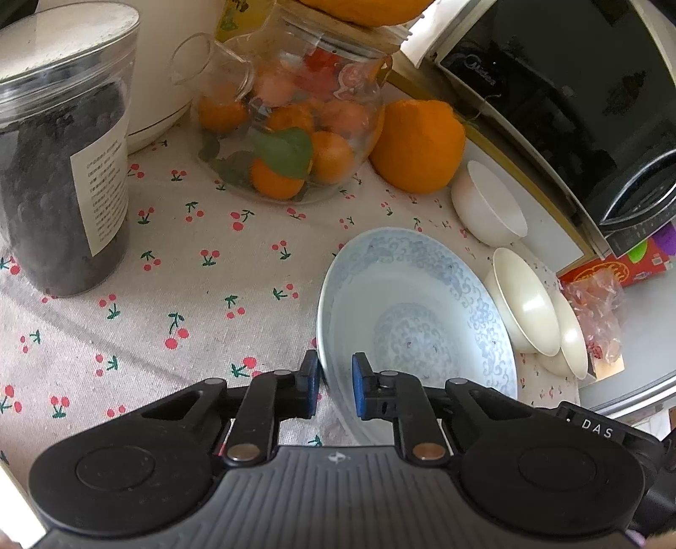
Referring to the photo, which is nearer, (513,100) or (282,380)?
(282,380)

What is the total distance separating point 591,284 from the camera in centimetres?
54.8

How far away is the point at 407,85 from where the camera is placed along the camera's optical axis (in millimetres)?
286

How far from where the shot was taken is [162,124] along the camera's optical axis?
15.7 centimetres

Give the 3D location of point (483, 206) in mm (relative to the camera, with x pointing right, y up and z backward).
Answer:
(148, 81, -285)

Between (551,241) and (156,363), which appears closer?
(156,363)

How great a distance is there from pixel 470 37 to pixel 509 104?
8.1cm

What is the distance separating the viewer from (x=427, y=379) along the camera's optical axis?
19.4 centimetres

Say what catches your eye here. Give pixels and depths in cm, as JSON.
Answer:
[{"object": "black glossy appliance", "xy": [562, 85], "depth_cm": 20.4}, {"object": "large knobbly orange", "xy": [416, 146], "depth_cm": 24.4}]

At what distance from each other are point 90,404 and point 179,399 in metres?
0.067

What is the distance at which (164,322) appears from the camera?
0.134m

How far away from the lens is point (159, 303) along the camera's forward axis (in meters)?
0.137

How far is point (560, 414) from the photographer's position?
0.131m

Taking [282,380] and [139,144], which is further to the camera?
[139,144]

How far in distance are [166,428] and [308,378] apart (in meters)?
0.057

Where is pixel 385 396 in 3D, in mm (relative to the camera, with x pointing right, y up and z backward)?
(17, -37, -102)

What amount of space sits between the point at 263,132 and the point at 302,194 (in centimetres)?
5.5

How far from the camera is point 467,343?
225 mm
